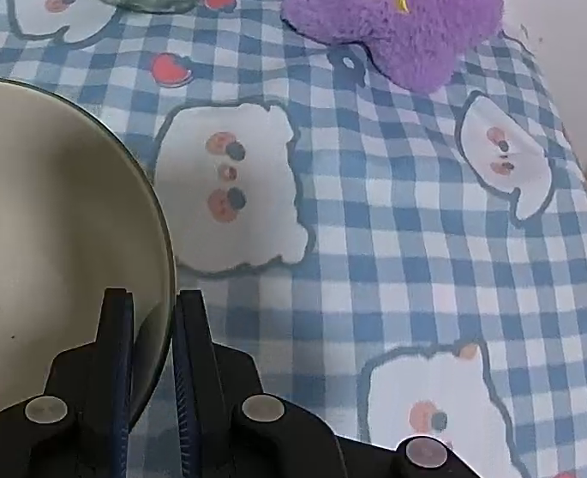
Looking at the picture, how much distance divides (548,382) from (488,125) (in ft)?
0.53

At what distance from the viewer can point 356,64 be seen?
0.32 m

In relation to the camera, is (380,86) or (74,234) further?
(380,86)

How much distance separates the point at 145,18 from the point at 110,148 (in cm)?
20.9

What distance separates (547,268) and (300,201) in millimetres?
153

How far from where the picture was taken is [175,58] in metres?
0.29

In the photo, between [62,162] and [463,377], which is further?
[463,377]

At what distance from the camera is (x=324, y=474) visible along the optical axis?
0.07 meters

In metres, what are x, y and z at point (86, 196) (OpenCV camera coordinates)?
(-0.056, -0.011, 0.135)

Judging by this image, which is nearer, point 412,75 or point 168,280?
point 168,280

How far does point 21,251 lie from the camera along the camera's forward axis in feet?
0.48

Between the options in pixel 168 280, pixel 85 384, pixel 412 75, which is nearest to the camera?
pixel 85 384

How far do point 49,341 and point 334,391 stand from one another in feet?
0.40

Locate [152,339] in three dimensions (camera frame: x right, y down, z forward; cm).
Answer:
(-3.0, 2.2, 11.2)

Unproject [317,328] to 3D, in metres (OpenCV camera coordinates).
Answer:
(0.012, 0.039, 0.232)

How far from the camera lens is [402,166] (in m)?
0.29

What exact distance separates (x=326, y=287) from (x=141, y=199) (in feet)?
0.44

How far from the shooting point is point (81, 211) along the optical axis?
0.14m

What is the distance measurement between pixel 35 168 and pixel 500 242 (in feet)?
0.79

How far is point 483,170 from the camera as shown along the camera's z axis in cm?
30.1

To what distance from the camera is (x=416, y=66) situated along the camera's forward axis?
1.010ft

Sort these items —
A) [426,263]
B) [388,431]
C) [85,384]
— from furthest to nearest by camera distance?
[426,263] > [388,431] > [85,384]

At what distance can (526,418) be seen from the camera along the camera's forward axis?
9.42 inches
